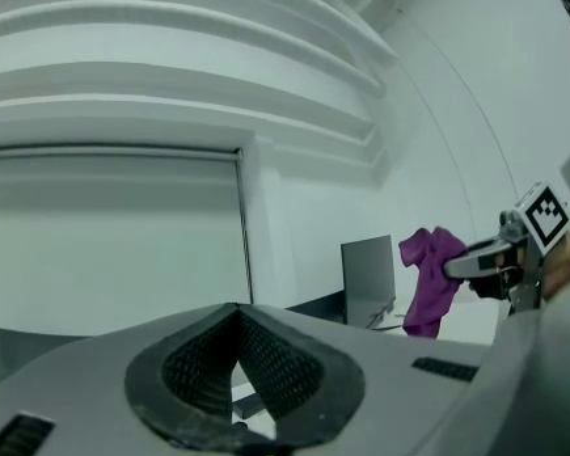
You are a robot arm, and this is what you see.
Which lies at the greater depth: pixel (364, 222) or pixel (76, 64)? pixel (364, 222)
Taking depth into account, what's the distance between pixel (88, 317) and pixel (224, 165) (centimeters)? roughly 97.4 centimetres
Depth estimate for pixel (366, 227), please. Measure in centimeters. roughly 125.6 centimetres
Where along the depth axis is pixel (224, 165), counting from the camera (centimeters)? roughly 98.8 centimetres
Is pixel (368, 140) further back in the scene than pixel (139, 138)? yep
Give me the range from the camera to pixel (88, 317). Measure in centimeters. roughly 51.9 centimetres
